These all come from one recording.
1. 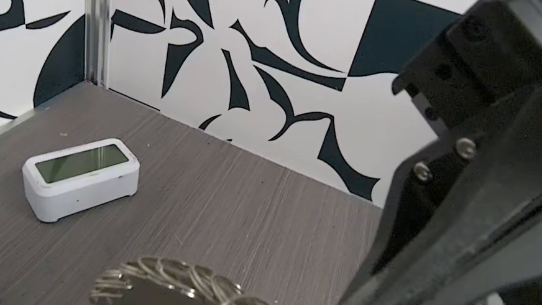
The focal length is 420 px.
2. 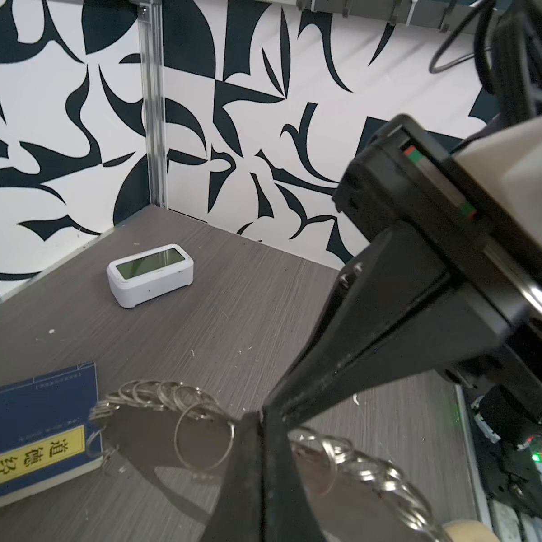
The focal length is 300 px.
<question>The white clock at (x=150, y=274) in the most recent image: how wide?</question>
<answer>8.2 cm</answer>
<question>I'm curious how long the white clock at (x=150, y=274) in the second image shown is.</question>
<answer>14.2 cm</answer>
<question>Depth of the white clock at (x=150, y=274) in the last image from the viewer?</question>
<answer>50.7 cm</answer>
